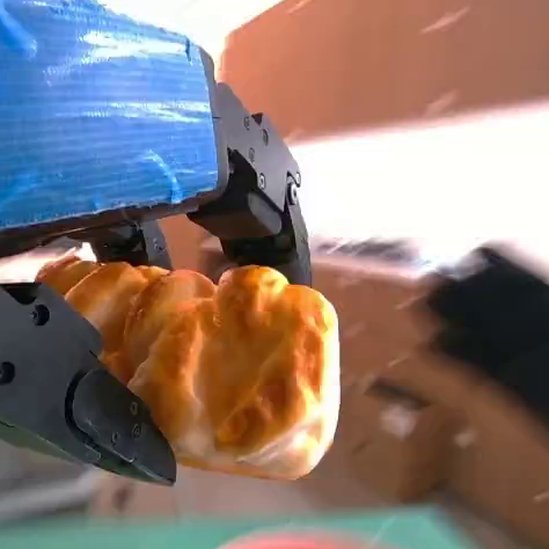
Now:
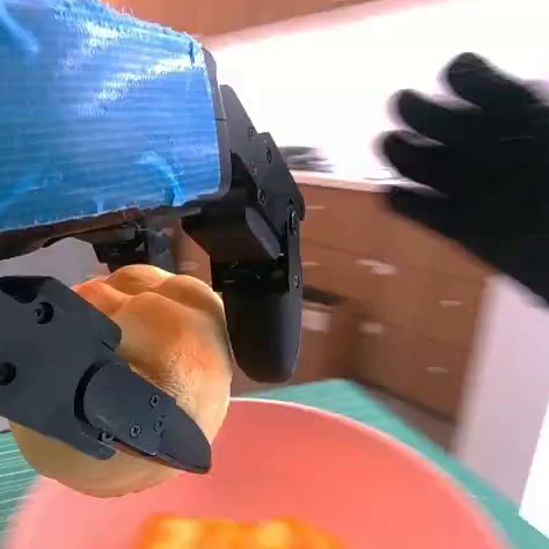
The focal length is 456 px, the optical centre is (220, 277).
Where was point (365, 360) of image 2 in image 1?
[455, 474]
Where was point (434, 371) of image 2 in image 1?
[539, 498]
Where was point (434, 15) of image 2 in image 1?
[528, 124]
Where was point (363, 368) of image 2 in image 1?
[452, 483]
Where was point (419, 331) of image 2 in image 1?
[519, 449]
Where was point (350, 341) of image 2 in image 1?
[437, 449]
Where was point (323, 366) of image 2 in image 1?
[407, 475]
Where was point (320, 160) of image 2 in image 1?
[407, 256]
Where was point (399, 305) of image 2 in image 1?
[493, 416]
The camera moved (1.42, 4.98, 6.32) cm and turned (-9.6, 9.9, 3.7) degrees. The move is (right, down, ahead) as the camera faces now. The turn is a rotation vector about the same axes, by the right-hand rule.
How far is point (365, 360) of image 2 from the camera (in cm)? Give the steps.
Same point in image 1: (455, 474)
Lens distortion: small
Corrected for the turn = (455, 474) rotated by (9.6, -9.9, -3.7) degrees = (362, 368)
Shift in y = 368 - 360 = 8 px, too small to triangulate
Depth ≈ 204.1 cm
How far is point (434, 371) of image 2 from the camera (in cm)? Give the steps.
Same point in image 1: (539, 498)
Lens distortion: small
Corrected for the turn = (539, 498) rotated by (9.6, -9.9, -3.7) degrees = (429, 379)
Shift in y = 379 - 371 = 8 px, too small to triangulate
Depth ≈ 178.2 cm
